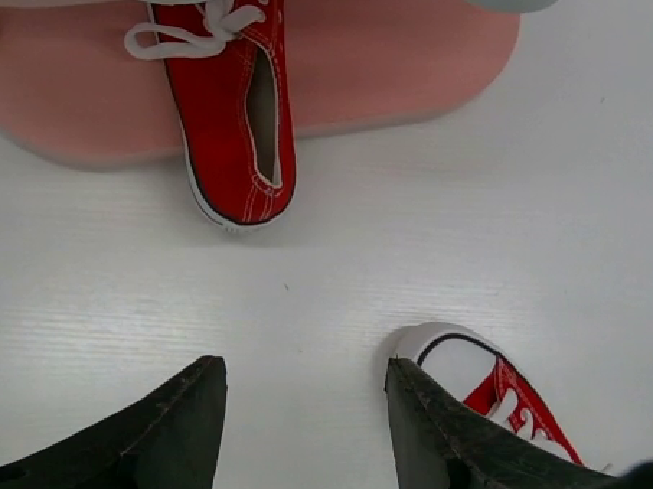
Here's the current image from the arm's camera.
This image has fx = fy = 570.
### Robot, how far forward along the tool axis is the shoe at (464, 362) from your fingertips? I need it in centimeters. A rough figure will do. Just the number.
12

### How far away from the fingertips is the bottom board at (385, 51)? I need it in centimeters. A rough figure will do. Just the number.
32

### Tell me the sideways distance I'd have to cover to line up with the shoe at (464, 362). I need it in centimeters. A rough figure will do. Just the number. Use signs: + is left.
-10

